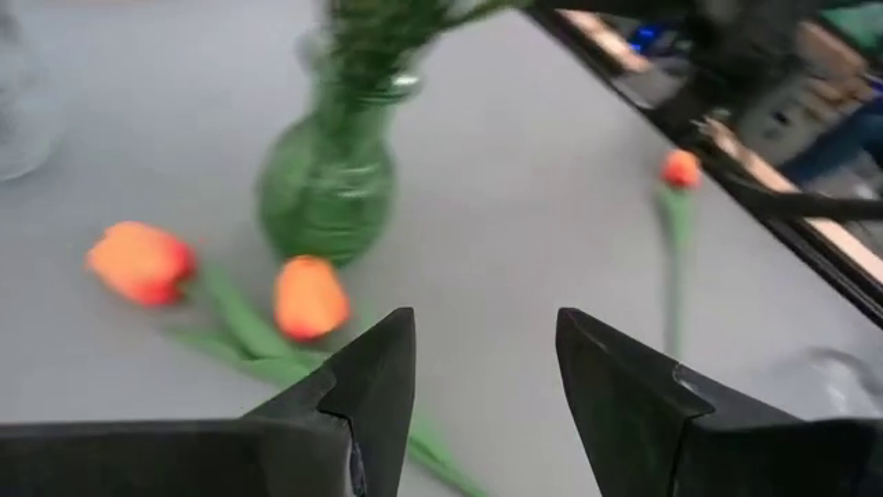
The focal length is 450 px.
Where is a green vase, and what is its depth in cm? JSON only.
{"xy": [326, 184], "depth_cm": 21.5}
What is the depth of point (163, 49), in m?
0.33
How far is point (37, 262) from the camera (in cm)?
22.5
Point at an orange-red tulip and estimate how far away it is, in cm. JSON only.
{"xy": [140, 260], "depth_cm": 21.5}
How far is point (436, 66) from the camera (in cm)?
45.1
